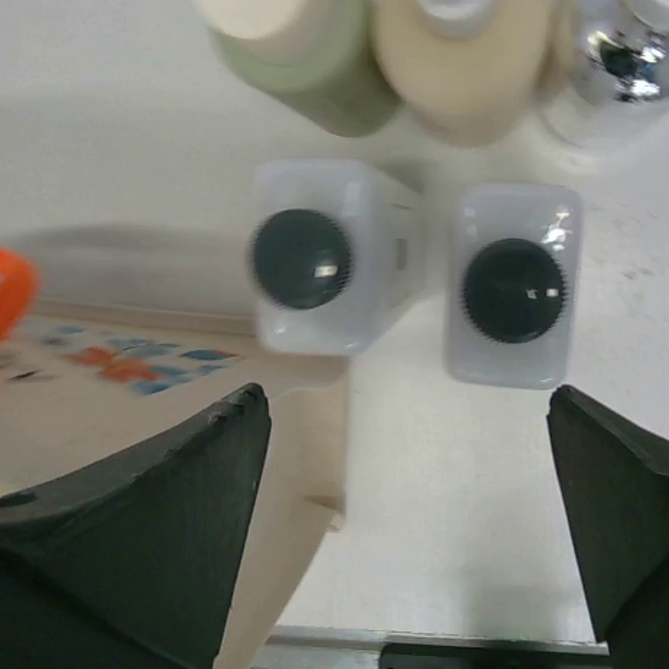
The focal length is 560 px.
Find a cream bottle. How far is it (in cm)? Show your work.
Location: (458, 55)
Opposite edges: (379, 60), (544, 60)
Size in the image = 544 - 379 = 165 px
Real size ≈ 7.1 cm
Depth = focal length × real size / size in the image = 560 × 7.1 / 165 = 24.1 cm
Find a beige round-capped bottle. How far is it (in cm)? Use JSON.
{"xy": [296, 48], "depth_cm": 22.5}
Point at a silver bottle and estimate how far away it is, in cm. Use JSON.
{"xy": [643, 48], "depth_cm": 20.9}
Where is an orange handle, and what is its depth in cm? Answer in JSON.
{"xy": [6, 289], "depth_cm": 23.9}
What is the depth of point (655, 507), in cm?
8.5
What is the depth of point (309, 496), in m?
0.393
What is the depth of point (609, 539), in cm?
10.4
